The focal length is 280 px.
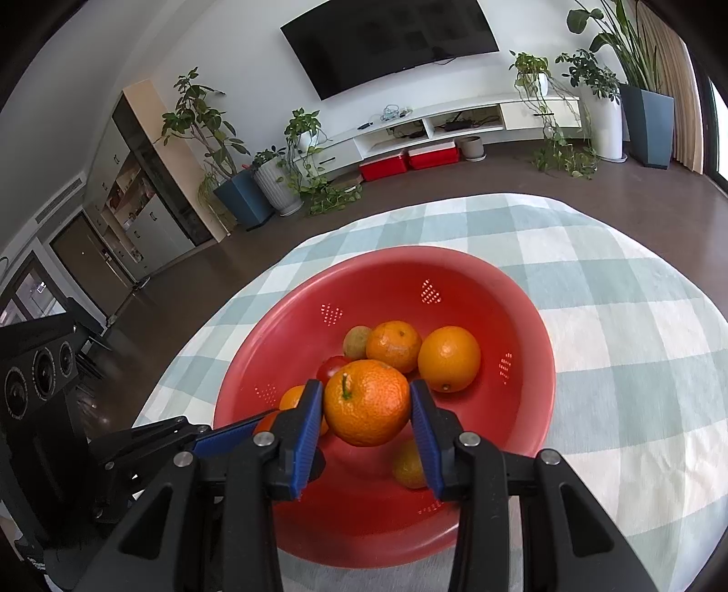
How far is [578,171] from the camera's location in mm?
1092

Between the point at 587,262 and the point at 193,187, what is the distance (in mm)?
3278

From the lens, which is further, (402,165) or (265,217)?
(265,217)

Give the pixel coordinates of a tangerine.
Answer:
(367, 401)

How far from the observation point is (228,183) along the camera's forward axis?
2.045 m

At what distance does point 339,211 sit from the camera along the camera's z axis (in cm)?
181.0

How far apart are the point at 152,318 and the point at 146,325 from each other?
109 mm

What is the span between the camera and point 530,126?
117.8 cm

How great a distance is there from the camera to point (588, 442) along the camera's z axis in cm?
13.0

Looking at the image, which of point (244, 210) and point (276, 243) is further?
point (244, 210)

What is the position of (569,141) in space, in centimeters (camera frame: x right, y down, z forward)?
(141.8, -120.7, 125.3)

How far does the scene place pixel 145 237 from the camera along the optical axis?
309.2cm

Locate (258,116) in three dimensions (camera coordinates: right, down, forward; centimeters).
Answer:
(-91.3, -171.3, 181.8)

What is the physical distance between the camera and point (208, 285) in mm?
2046

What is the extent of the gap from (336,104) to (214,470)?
2333 millimetres

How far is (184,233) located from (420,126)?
2.934 metres

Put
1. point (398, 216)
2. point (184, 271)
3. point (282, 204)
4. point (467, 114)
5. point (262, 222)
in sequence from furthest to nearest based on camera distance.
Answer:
point (184, 271) > point (262, 222) > point (282, 204) > point (467, 114) > point (398, 216)

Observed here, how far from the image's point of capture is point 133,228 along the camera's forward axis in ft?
9.897
